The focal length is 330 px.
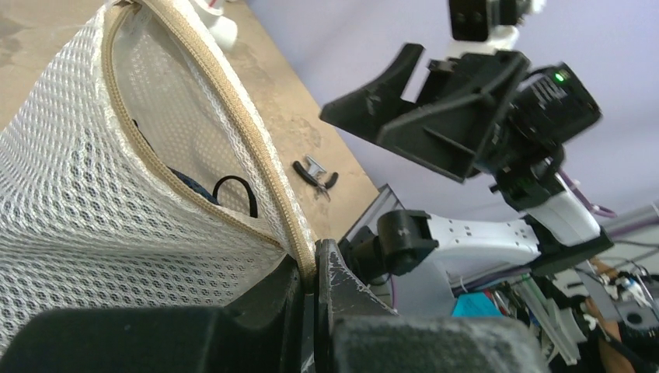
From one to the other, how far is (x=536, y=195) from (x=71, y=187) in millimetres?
394

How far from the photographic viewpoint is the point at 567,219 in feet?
1.482

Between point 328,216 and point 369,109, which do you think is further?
point 328,216

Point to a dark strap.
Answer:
(252, 198)

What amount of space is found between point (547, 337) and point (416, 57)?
1.388m

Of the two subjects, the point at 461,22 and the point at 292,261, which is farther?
the point at 461,22

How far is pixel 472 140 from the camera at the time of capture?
0.246 metres

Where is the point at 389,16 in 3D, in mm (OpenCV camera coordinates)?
(113, -355, 682)

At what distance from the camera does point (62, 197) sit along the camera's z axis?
0.115 m

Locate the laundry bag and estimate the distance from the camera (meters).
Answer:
(78, 202), 0.115 meters

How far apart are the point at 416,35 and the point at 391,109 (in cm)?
44.7

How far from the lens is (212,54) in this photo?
3.64 inches

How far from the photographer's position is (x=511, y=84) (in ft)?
0.779

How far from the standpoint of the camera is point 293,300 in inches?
3.42

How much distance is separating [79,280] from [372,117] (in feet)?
0.790

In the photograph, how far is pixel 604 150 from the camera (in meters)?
0.609

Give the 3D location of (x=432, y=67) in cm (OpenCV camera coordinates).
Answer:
(9.1, -11.3, 30.8)

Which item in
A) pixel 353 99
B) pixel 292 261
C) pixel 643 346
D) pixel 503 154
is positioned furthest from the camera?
pixel 643 346

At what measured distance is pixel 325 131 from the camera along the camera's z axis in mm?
747
